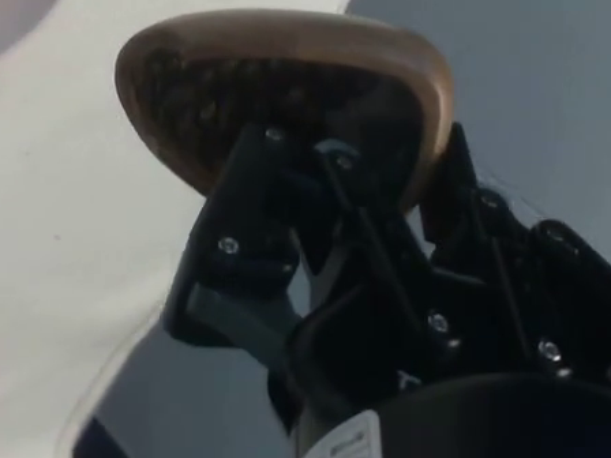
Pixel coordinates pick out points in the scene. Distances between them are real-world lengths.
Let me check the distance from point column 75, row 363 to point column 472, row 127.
775 millimetres.
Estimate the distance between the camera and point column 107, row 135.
471 millimetres.
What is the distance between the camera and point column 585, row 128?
1151 millimetres.
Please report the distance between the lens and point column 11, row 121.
415 millimetres.
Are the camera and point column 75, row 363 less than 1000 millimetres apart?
Yes.
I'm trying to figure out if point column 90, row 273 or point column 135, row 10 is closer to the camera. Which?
Point column 135, row 10.
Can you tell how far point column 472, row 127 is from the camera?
1218 millimetres.
